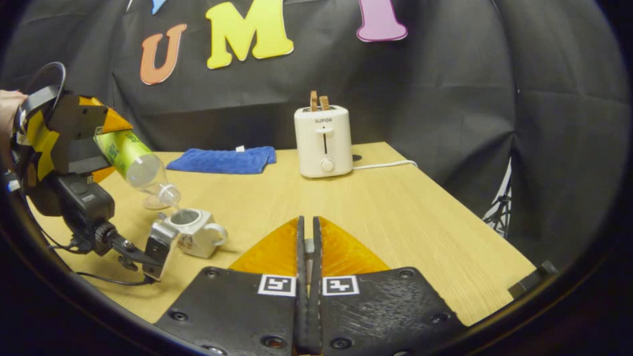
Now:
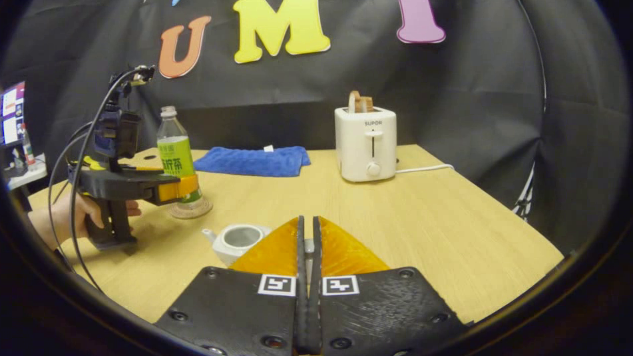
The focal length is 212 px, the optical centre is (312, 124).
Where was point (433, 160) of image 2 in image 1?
[397, 156]
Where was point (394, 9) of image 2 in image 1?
[355, 9]
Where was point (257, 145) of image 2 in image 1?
[230, 145]
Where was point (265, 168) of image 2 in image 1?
[233, 166]
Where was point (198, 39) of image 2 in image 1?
[175, 46]
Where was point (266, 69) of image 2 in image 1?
[236, 73]
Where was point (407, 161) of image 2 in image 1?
[370, 158]
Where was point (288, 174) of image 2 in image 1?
[252, 171]
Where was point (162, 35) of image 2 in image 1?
[143, 43]
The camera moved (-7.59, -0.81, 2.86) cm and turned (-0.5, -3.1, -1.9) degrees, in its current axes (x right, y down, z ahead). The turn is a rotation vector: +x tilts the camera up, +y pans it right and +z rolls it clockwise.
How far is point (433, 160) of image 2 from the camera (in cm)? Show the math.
Same point in image 1: (397, 156)
Lens distortion: too large to triangulate
Estimated depth ~ 53.8 cm
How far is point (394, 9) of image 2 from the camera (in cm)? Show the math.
Same point in image 1: (355, 9)
Lens distortion: too large to triangulate
Estimated depth ~ 54.1 cm
